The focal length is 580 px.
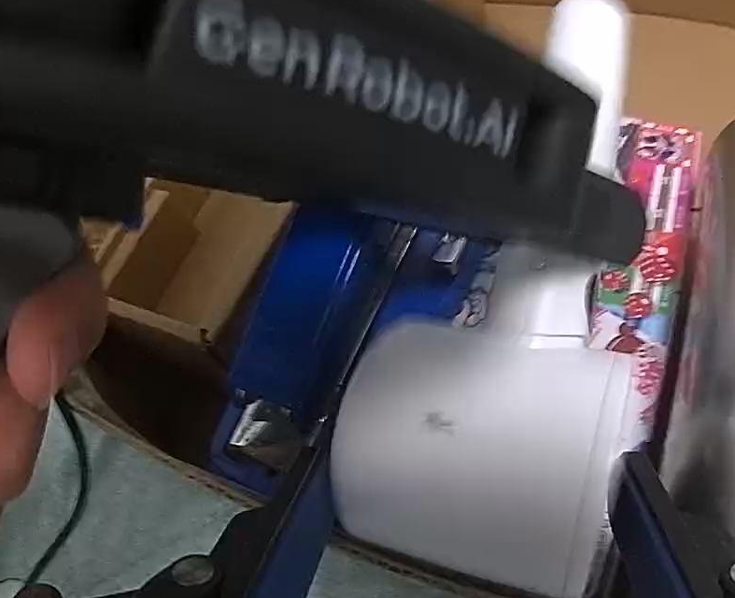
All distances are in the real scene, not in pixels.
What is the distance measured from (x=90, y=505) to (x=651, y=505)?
8.65 inches

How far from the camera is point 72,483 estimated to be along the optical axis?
22.4 centimetres

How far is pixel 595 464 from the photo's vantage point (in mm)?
92

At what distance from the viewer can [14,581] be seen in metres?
0.201

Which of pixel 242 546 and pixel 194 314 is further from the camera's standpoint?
pixel 194 314

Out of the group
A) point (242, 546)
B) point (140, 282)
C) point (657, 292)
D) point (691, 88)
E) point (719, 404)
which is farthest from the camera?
point (691, 88)

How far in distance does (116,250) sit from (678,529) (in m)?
0.199

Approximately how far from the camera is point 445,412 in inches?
4.00

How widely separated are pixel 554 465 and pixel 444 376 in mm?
26

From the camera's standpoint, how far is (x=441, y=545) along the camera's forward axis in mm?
98

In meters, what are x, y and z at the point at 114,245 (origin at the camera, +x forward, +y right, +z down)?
(0.202, -0.097, -0.020)

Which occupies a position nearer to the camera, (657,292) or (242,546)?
(242,546)

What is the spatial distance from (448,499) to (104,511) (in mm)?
179

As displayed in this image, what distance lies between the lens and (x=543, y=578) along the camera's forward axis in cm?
9.1

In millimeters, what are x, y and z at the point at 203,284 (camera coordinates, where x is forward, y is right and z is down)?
(220, -65, -6)

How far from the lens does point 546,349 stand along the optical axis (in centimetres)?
10.3

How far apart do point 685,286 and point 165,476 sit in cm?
20.3

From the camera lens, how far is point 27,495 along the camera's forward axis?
22.7 cm

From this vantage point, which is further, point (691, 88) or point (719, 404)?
point (691, 88)

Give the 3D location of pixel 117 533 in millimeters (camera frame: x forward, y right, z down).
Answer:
(205, -105, 93)

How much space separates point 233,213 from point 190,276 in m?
0.032

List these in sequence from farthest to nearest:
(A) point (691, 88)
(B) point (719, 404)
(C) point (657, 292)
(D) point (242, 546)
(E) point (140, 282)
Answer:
1. (A) point (691, 88)
2. (E) point (140, 282)
3. (C) point (657, 292)
4. (B) point (719, 404)
5. (D) point (242, 546)

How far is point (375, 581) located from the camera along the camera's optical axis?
17.1 centimetres
